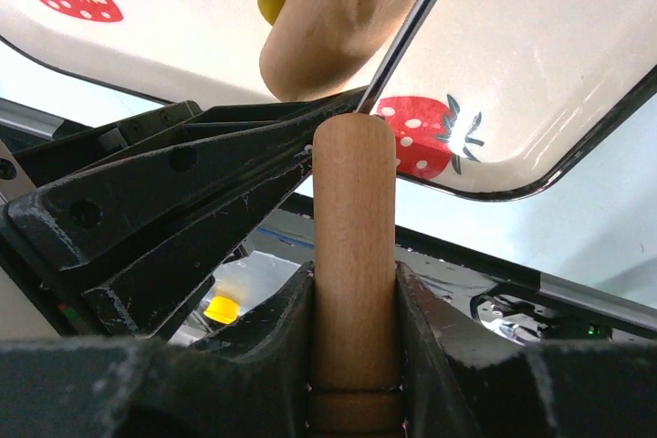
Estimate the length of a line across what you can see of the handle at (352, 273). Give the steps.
True span: about 2.3 cm
Endpoints: (316, 273), (394, 273)
Apparent span = 394 - 316 = 78 px
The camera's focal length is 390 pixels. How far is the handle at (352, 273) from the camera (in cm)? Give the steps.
Distance from the camera = focal length * true span / apparent span = 390 * 2.3 / 78 = 11.5 cm
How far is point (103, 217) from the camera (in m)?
0.108
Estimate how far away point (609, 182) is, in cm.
23.6
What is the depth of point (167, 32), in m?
0.222
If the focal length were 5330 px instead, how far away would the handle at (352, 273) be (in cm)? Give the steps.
Distance from the camera = focal length * true span / apparent span = 5330 * 2.3 / 78 = 157.2 cm
